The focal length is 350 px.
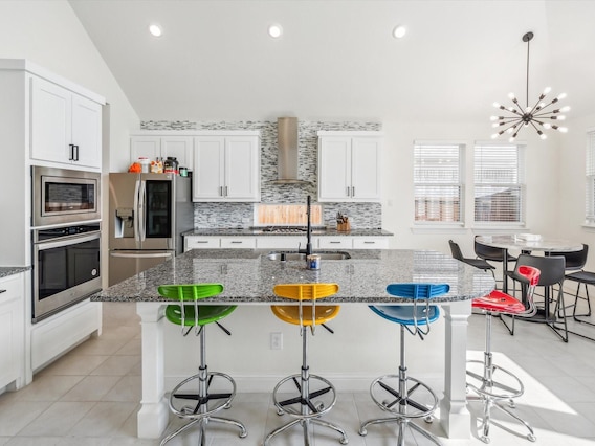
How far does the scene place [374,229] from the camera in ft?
17.9

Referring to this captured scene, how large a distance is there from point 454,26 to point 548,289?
3.15 m

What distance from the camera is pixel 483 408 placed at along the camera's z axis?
2.39 m

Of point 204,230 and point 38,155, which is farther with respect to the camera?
point 204,230

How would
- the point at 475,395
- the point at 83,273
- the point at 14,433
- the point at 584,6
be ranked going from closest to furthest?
1. the point at 14,433
2. the point at 475,395
3. the point at 83,273
4. the point at 584,6

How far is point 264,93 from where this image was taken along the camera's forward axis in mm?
4977

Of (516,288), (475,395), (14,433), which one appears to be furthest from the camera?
(516,288)

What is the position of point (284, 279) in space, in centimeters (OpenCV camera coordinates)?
(-8, 33, 207)

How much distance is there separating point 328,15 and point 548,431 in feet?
14.0

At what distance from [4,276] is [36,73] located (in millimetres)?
1501

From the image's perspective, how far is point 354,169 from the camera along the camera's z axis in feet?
16.8

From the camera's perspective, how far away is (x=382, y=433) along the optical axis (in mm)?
2073

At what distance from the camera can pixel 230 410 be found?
7.42 feet

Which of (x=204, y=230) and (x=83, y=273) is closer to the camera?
(x=83, y=273)

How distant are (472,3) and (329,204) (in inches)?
119

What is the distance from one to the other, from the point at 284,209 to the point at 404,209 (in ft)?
6.40

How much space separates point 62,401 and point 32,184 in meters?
1.57

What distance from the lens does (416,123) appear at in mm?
5608

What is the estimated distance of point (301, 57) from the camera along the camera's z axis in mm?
4486

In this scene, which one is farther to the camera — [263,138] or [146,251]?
[263,138]

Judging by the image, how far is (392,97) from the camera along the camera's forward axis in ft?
16.7

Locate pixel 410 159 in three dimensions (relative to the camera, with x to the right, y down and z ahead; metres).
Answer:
(1.79, -1.01, 5.64)

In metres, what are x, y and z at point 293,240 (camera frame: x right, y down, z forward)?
(-0.06, 0.24, 4.73)
